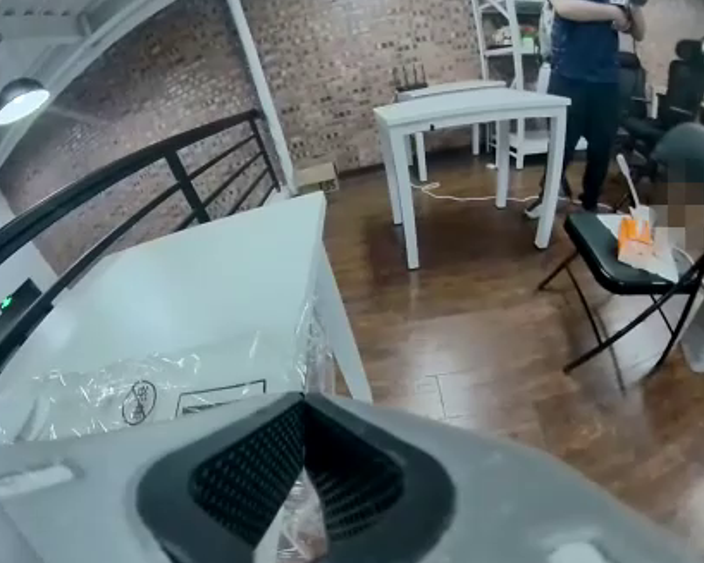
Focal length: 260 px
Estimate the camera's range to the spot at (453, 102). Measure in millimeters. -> Approximately 986 mm
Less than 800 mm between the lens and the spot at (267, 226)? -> Yes
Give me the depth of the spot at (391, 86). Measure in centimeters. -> Approximately 208.7 cm
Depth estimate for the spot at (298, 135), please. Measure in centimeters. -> Approximately 234.2 cm
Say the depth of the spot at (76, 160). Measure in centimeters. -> Approximately 210.8 cm
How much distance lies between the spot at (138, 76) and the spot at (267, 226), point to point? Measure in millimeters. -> Approximately 3248 mm
